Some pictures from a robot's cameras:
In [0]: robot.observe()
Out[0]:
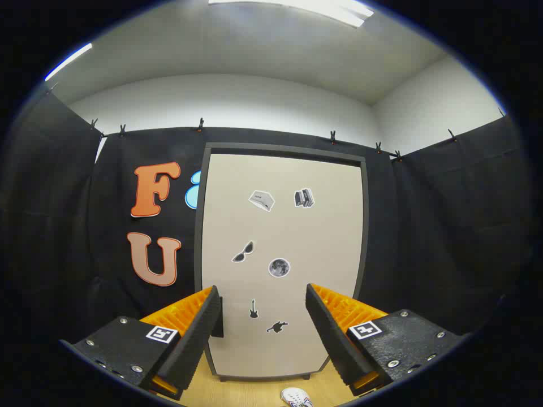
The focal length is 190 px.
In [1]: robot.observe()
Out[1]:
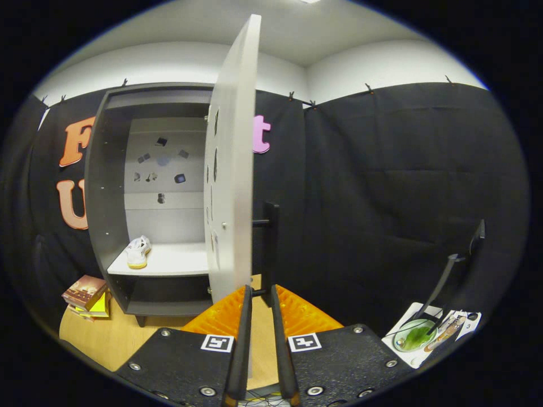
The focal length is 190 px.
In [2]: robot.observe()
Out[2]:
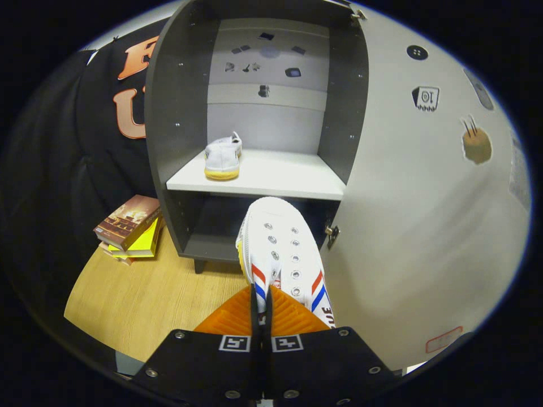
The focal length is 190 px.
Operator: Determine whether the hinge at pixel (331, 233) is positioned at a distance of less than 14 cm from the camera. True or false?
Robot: False.
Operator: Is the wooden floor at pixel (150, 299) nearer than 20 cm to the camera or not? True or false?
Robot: False.
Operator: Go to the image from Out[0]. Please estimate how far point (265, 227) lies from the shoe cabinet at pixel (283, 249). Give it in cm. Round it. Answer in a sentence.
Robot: Point (265, 227) and the shoe cabinet at pixel (283, 249) are 6 cm apart.
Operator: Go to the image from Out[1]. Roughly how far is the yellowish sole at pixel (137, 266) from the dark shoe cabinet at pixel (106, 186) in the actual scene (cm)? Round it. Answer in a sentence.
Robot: Going straight from the yellowish sole at pixel (137, 266) to the dark shoe cabinet at pixel (106, 186) covers 29 cm.
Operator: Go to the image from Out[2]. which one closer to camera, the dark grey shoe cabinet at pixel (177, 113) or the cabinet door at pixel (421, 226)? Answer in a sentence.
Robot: Looking at the dark grey shoe cabinet at pixel (177, 113) and the cabinet door at pixel (421, 226), the camera sits closer to the cabinet door.
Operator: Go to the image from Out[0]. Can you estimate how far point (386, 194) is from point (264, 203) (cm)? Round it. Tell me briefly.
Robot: Point (264, 203) and point (386, 194) sit about 108 cm from each other.
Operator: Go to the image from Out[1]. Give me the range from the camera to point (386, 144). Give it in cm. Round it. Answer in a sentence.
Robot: The estimated depth of point (386, 144) from the camera is 76 cm.
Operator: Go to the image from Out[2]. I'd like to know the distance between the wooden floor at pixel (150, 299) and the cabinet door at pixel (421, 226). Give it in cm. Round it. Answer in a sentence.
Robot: The actual distance between the wooden floor at pixel (150, 299) and the cabinet door at pixel (421, 226) is close to 55 cm.
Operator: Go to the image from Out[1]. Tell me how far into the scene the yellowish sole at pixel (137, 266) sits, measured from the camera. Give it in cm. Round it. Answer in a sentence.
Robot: Seen from the camera, the yellowish sole at pixel (137, 266) lies at a depth of 38 cm.
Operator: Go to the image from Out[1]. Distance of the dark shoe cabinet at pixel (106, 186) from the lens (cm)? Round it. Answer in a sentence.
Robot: The dark shoe cabinet at pixel (106, 186) sits 39 cm from the camera.
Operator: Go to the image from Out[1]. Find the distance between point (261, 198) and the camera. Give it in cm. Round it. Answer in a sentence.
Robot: As far as I can tell, point (261, 198) is 110 cm from the camera.
